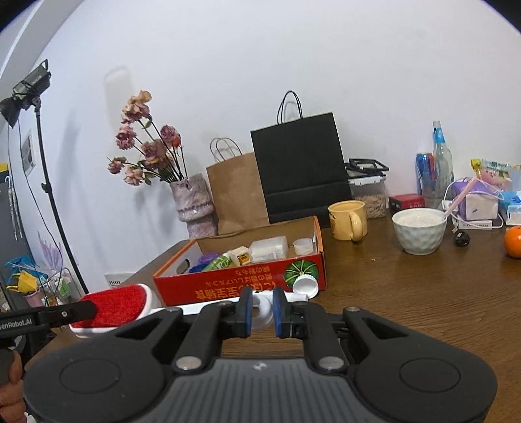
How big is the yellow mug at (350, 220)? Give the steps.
Actual size ≈ 9.4 cm
Endpoints: (329, 223), (367, 219)
Size in the image = √((367 − 329)² + (223 − 219)²) = 38 px
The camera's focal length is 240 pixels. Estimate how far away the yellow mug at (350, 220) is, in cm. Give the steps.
Distance from the camera = focal length × actual size / size in the image = 240 × 9.4 / 38 = 59.4 cm
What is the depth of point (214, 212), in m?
0.886
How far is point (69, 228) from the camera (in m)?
1.303
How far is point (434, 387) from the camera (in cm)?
3.8
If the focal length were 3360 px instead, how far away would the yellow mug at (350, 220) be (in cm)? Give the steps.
Distance from the camera = focal length × actual size / size in the image = 3360 × 9.4 / 38 = 831.2 cm
